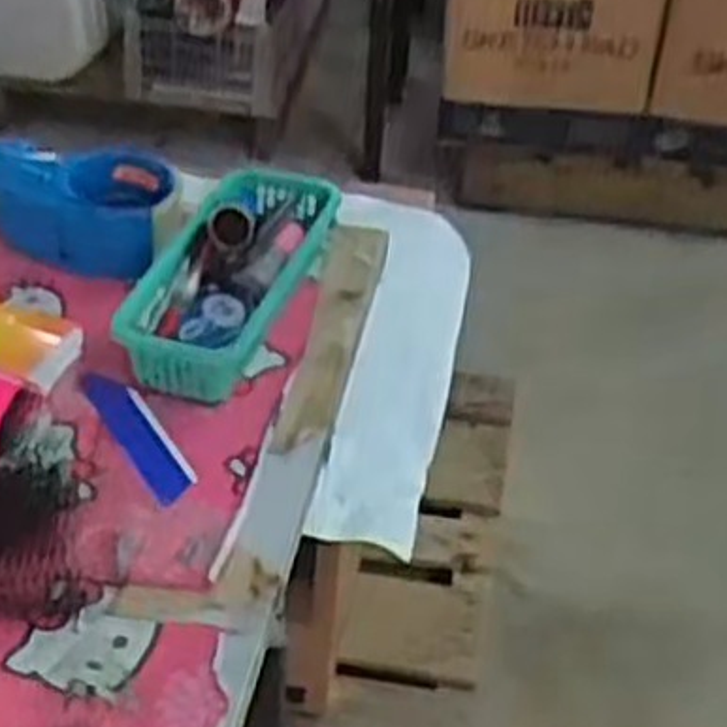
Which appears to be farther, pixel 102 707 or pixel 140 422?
pixel 140 422

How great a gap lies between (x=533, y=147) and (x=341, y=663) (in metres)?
0.884

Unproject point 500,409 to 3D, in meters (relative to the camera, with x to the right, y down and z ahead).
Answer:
(0.184, 0.064, 1.884)

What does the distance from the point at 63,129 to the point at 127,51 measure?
292 mm

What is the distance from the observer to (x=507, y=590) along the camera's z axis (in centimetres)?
165.3

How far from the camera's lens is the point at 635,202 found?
87.25 inches

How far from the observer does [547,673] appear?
1613mm

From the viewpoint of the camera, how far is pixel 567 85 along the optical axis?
86.85 inches

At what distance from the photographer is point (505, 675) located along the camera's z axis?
152.7 centimetres

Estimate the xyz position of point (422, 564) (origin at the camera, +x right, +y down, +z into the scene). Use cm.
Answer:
(7.0, 23.9, 162.0)

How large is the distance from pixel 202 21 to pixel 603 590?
1.109m

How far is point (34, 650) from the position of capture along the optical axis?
693 millimetres

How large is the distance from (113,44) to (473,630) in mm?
1225

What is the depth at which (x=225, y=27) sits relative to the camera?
7.263ft

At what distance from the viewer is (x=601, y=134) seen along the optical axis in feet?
7.189

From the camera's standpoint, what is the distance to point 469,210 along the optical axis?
1.975 meters

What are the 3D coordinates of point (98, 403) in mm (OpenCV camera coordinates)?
(-167, 25, 851)

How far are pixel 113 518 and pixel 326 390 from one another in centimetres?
19.6

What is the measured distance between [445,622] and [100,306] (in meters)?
0.776

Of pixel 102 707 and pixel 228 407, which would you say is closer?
pixel 102 707
